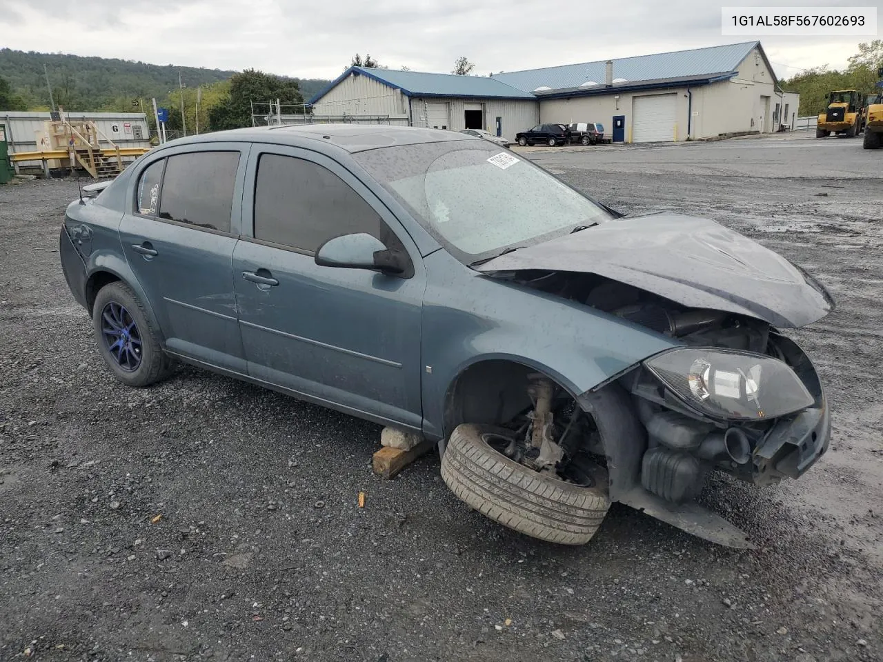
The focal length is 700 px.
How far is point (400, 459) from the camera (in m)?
3.576
